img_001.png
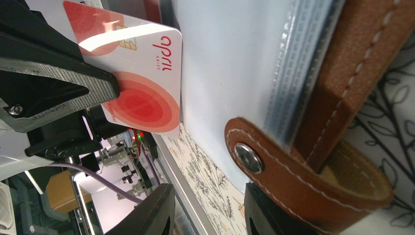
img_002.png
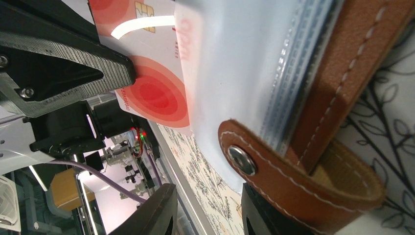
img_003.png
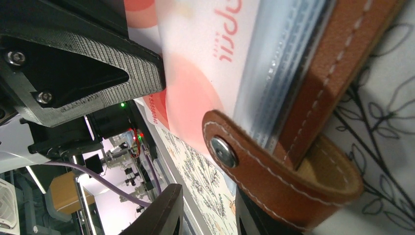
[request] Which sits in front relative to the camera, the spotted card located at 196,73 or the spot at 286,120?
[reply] That would be the spot at 286,120.
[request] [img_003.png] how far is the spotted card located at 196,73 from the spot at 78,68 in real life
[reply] Approximately 0.06 metres.
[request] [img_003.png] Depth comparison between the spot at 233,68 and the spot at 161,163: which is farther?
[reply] The spot at 161,163, I'd say.
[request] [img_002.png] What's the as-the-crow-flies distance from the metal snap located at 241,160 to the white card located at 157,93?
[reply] It comes to 0.08 metres.
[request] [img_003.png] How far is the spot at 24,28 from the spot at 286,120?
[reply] Looks like 0.10 metres.
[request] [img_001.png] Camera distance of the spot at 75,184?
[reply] Maybe 3.35 metres.
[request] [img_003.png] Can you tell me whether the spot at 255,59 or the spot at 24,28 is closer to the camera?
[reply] The spot at 255,59 is closest.
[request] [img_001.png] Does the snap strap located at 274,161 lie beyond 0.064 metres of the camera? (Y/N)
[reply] N.
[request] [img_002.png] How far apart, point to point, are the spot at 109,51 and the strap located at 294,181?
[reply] About 0.10 metres.
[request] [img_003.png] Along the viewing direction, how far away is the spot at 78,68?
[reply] Around 0.10 metres.
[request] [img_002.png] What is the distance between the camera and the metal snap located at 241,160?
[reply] The camera is 0.06 metres from the metal snap located at 241,160.
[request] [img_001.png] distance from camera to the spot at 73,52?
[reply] About 0.11 metres.
